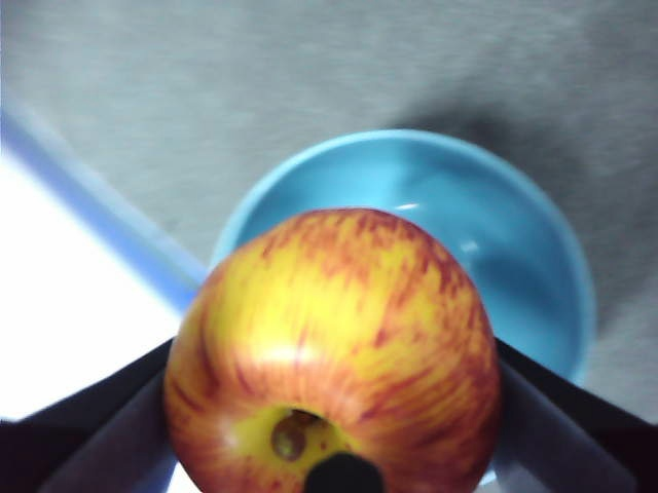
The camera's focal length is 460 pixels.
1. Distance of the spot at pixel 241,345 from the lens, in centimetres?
About 8 centimetres.
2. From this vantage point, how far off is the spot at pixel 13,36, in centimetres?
About 24 centimetres.
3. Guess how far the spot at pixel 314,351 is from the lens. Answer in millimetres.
About 76 millimetres.
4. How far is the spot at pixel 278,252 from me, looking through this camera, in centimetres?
About 9 centimetres.
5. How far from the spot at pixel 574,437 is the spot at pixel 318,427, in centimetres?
About 5 centimetres.
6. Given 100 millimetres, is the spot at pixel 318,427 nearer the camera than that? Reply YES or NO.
YES.
